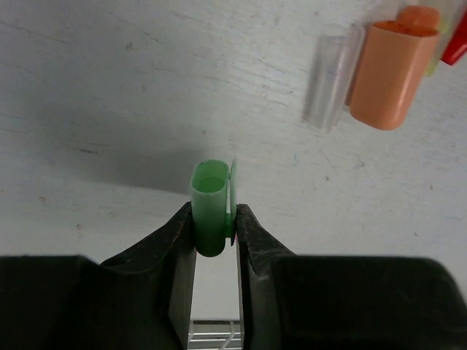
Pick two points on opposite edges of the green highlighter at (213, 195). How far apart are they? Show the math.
Actual span ≈ 4.7 cm
Opposite edges: (213, 160), (213, 256)
Span in the image = 256 - 160 = 96 px
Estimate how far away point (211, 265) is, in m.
0.213
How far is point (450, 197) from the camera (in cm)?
20.1
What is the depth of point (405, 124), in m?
0.150
